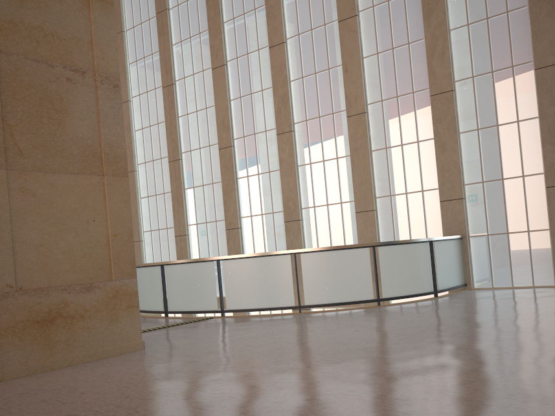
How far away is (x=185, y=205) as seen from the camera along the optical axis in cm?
2664

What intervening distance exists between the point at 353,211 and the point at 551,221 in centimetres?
689

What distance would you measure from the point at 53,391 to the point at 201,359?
2.44 meters

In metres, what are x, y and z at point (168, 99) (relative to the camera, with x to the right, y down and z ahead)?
(-5.08, -5.04, 27.25)

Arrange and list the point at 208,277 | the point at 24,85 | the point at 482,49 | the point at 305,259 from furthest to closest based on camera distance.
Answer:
the point at 482,49 → the point at 208,277 → the point at 305,259 → the point at 24,85

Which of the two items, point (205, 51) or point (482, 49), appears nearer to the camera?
point (482, 49)

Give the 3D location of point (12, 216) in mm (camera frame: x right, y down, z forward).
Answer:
(-4513, 151, 9963)

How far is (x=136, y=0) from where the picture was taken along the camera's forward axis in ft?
94.9

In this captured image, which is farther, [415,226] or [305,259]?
[415,226]

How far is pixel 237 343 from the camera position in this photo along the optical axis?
11128 millimetres

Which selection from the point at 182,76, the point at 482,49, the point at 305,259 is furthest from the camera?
the point at 182,76

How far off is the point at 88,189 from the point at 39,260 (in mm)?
1683

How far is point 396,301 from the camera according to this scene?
65.0ft

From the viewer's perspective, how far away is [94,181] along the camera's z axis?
11.3 m

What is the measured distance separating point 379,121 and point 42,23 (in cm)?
1232

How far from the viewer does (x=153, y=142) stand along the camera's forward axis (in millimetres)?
28169

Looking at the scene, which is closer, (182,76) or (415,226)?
(415,226)

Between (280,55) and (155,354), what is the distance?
15306mm

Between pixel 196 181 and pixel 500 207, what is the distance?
13739 millimetres

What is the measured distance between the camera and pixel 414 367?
24.6ft

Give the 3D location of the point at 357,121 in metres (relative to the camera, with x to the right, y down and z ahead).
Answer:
(2.87, -3.11, 20.74)

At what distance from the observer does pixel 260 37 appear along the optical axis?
23867mm

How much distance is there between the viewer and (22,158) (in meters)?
10.2
